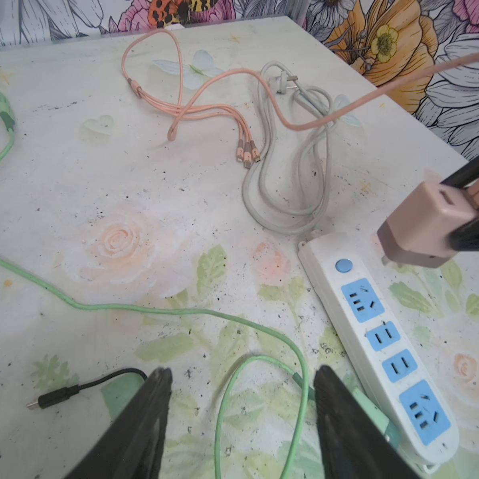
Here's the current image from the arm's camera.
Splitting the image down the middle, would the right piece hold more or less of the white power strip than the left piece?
more

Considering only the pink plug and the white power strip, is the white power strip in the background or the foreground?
the background

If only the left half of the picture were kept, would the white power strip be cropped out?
yes

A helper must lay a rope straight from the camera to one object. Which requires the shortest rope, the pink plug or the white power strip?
the pink plug

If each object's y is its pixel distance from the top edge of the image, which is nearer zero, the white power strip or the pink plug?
the pink plug

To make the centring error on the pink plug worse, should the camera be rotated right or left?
left

